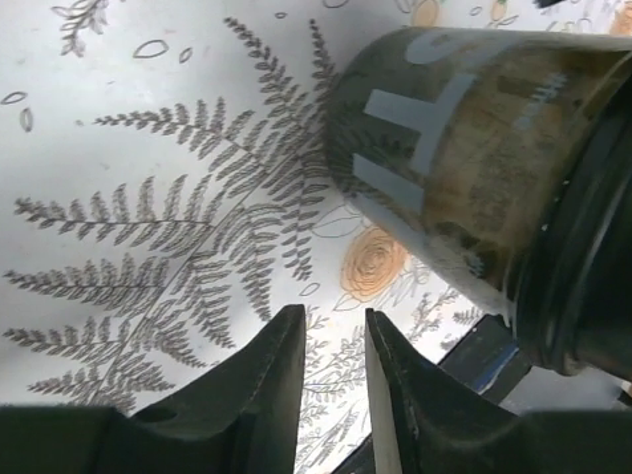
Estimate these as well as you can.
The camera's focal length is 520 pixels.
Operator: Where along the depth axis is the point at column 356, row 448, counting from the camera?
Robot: around 0.294 m
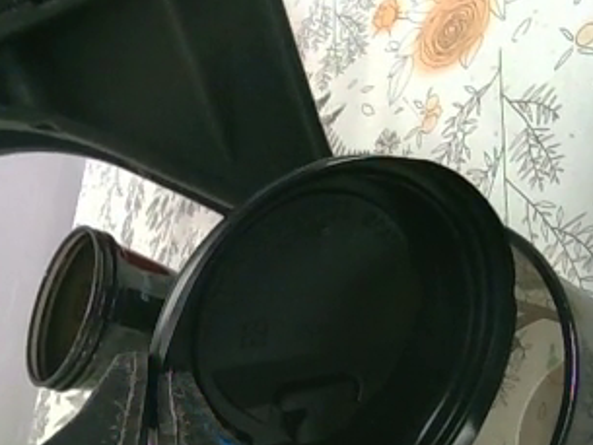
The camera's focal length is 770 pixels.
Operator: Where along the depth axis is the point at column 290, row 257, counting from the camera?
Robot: around 0.161 m
